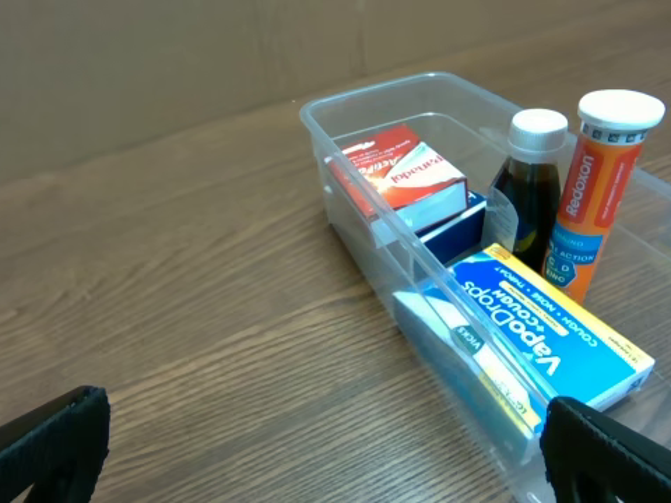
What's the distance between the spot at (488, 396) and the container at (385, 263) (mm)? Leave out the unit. 100
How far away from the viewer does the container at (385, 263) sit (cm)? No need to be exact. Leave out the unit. 28
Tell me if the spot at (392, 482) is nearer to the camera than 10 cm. No
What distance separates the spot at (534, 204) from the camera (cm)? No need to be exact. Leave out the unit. 27
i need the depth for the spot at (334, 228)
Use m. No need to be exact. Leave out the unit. 0.39
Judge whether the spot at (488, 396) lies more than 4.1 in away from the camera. Yes
